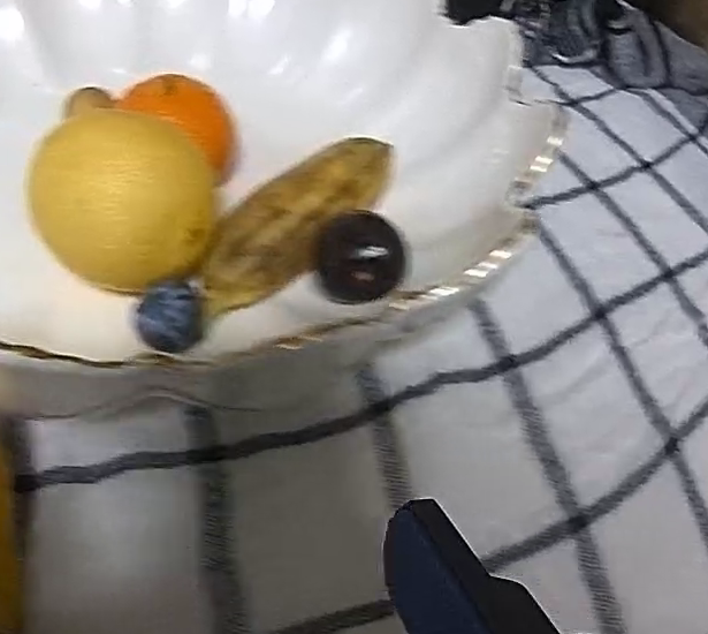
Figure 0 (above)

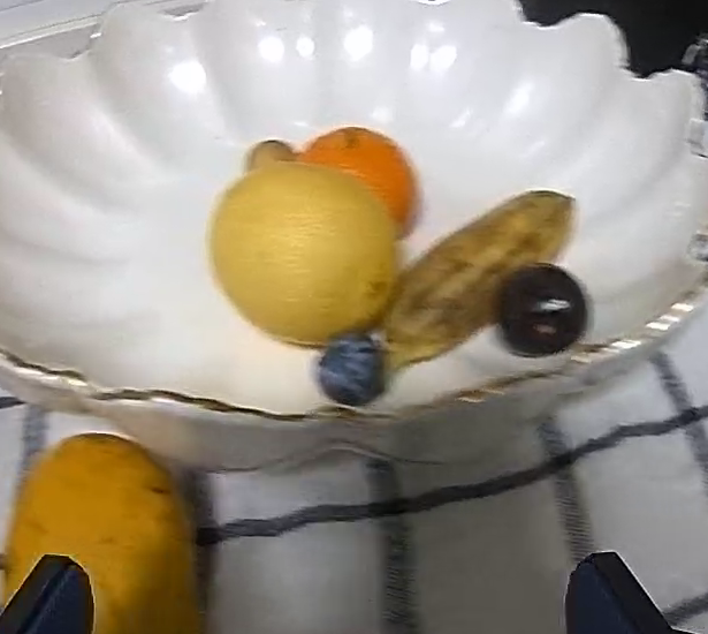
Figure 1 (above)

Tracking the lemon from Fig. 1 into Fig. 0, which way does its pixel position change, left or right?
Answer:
left
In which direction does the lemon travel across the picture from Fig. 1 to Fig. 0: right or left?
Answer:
left
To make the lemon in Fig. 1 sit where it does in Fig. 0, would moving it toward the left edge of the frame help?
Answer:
yes
